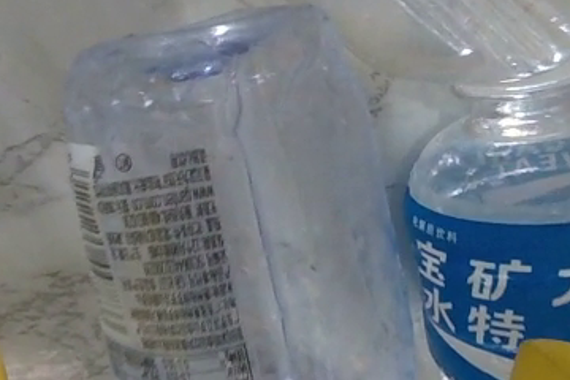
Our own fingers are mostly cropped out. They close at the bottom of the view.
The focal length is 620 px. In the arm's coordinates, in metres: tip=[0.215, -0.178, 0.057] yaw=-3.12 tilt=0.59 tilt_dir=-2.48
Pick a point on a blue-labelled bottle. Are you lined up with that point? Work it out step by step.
Blue-labelled bottle: at (564, 205)
Spot straight below the gripper: (257, 367)
Gap right in the picture ≈ 0.061 m
Gap up in the picture ≈ 0.021 m
Picture right, in the arm's axes = (cos(yaw), sin(yaw)) = (cos(-3.12), sin(-3.12)) = (-1.000, -0.022)
Picture up, in the arm's axes = (-sin(yaw), cos(yaw)) = (0.022, -1.000)
Move = gap right * picture right + gap up * picture up = 0.061 * (-1.000, -0.022) + 0.021 * (0.022, -1.000) = (-0.061, -0.022) m
Target = tip + move = (0.215, -0.178) + (-0.061, -0.022) = (0.154, -0.200) m
Length of the move = sqrt((-0.061)^2 + (-0.022)^2) = 0.065 m
Lined up (within 0.02 m)? 0.065 >= 0.02, so no
